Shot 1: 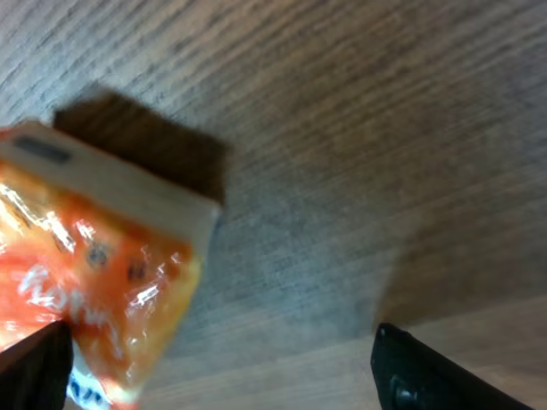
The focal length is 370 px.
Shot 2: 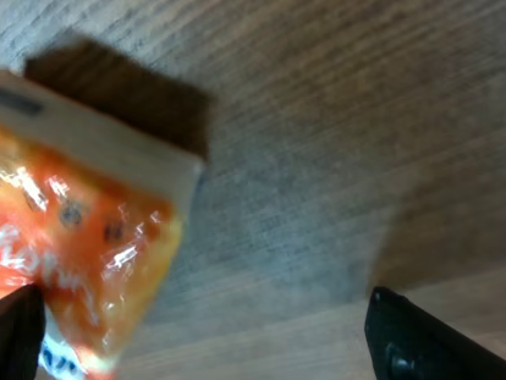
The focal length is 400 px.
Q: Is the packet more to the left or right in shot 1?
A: left
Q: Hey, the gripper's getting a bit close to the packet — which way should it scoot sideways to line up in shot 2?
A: left
